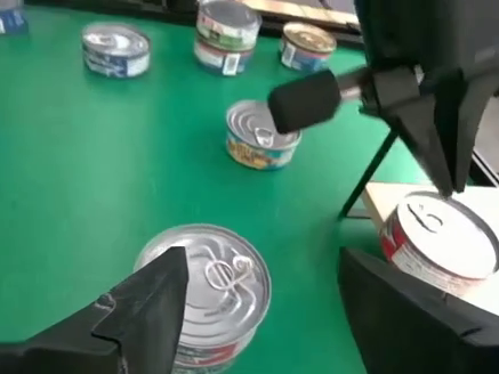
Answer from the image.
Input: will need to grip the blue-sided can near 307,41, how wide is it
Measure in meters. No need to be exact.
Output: 0.08m.
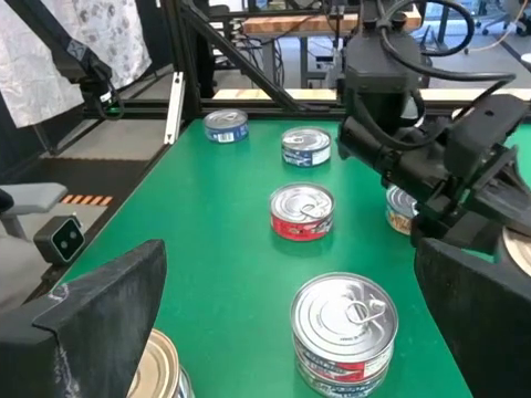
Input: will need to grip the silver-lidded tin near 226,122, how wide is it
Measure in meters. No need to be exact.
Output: 0.08m.
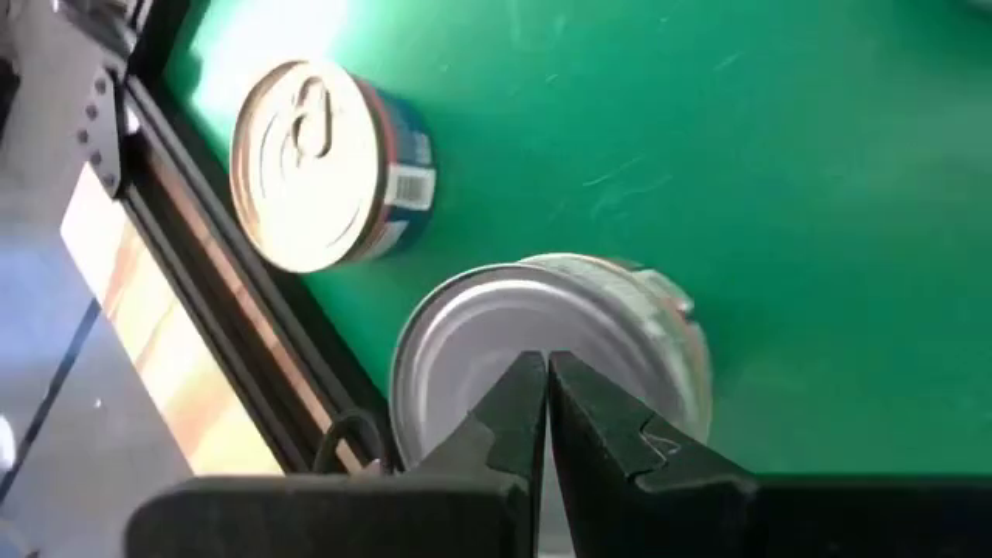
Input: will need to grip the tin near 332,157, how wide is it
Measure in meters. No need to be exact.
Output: 0.09m.
